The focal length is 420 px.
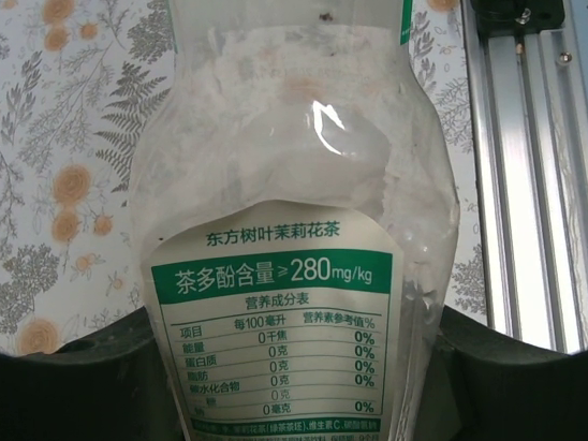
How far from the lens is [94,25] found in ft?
1.478

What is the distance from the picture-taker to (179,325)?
0.077 m

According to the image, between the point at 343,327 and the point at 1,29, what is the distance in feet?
1.880

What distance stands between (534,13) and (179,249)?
0.411m

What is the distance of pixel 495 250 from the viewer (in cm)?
32.6

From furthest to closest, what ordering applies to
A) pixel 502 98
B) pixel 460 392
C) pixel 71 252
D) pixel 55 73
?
1. pixel 55 73
2. pixel 71 252
3. pixel 502 98
4. pixel 460 392

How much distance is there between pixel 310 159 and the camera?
67mm

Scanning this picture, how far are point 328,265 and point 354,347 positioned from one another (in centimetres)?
1.8

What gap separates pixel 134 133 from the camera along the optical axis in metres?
0.408

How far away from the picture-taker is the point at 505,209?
0.332 m

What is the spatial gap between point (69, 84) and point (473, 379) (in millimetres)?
486

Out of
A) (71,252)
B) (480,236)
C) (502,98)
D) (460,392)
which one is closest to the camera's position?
(460,392)

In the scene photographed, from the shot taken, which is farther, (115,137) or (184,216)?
(115,137)

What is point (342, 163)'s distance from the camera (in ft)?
0.225

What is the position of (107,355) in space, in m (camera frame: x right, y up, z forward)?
(-0.029, -0.021, 0.066)

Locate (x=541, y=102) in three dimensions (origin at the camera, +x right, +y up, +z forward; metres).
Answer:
(0.208, 0.099, 0.348)

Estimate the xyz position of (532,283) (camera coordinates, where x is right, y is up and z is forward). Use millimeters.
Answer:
(182, -48, 316)

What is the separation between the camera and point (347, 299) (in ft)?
0.243

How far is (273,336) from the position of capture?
7.6 centimetres

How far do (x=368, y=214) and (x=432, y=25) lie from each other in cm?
37.8

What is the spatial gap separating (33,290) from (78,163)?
126 mm

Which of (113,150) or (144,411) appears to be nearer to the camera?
(144,411)

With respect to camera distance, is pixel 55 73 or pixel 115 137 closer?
pixel 115 137
